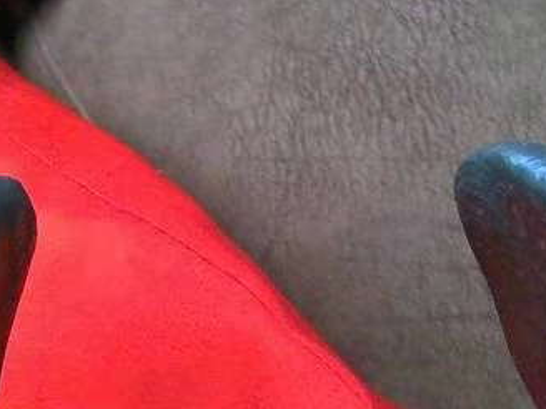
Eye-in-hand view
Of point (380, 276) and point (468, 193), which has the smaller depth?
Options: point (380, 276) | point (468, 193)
point (468, 193)
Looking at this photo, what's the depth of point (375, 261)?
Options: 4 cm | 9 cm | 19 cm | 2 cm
19 cm
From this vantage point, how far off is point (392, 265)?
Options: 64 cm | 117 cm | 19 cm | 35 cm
19 cm
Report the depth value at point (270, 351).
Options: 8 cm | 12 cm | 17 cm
17 cm
